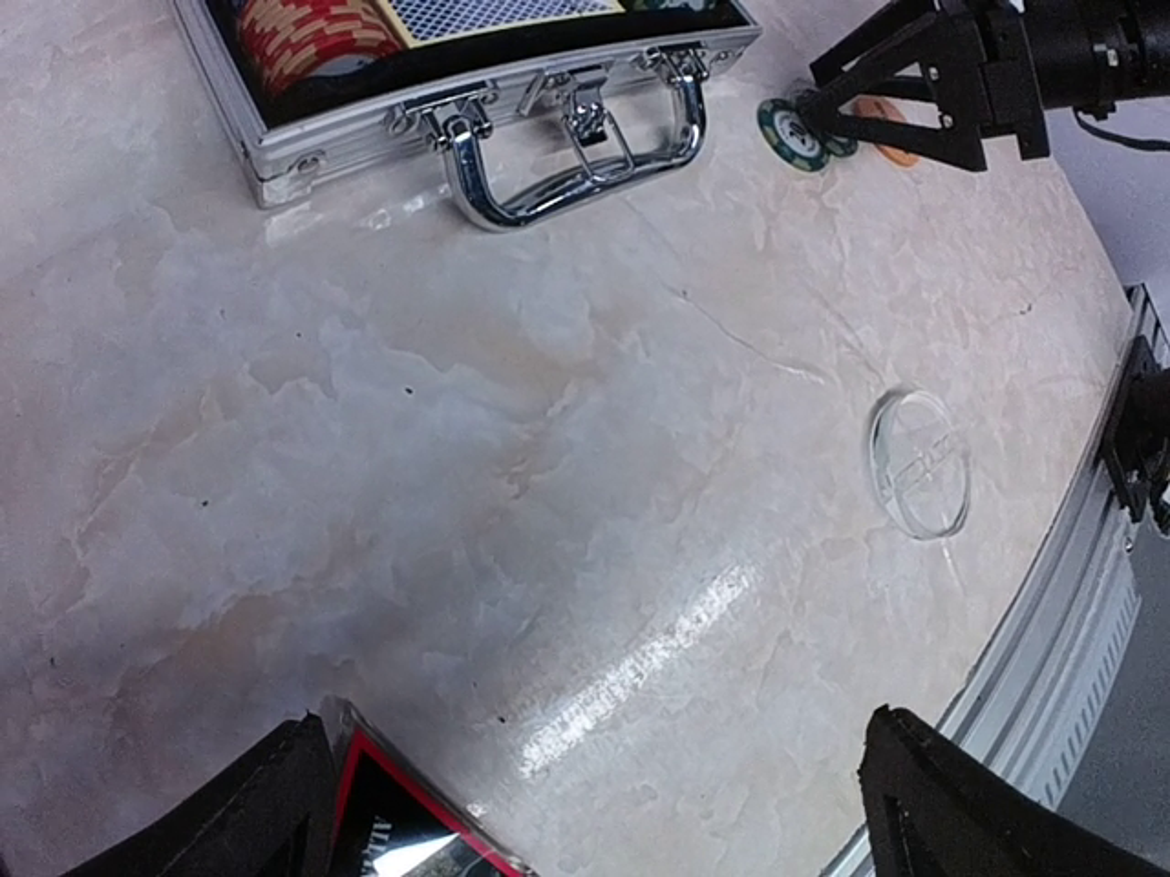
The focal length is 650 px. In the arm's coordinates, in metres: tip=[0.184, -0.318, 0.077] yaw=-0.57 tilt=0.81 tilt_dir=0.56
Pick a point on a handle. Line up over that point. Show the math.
Handle: at (457, 136)
Where the gripper would land: (482, 701)
Gap right in the image: about -0.018 m
Gap up in the image: about 0.149 m
Image right, in the arm's axes = (cos(yaw), sin(yaw)) = (cos(-0.57), sin(-0.57)) = (0.842, -0.540)
Image up, in the arm's axes = (-sin(yaw), cos(yaw)) = (0.540, 0.842)
Move = gap right * image right + gap up * image up = -0.018 * (0.842, -0.540) + 0.149 * (0.540, 0.842) = (0.065, 0.135) m
Goal = tip + move = (0.184, -0.318) + (0.065, 0.135) = (0.249, -0.183) m
Length of the move = sqrt(0.065^2 + 0.135^2) = 0.150 m
Lined up before the move (within 0.02 m)? 0.150 >= 0.02, so no
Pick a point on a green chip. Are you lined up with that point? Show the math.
Green chip: at (777, 119)
Where the gripper would land: (482, 701)
Gap right in the image: about 0.124 m
Gap up in the image: about 0.228 m
Image right, in the arm's axes = (cos(yaw), sin(yaw)) = (cos(-0.57), sin(-0.57)) = (0.842, -0.540)
Image up, in the arm's axes = (-sin(yaw), cos(yaw)) = (0.540, 0.842)
Move = gap right * image right + gap up * image up = 0.124 * (0.842, -0.540) + 0.228 * (0.540, 0.842) = (0.228, 0.125) m
Goal = tip + move = (0.184, -0.318) + (0.228, 0.125) = (0.412, -0.193) m
Length of the move = sqrt(0.228^2 + 0.125^2) = 0.260 m
Lined up (within 0.02 m)? 0.260 >= 0.02, so no
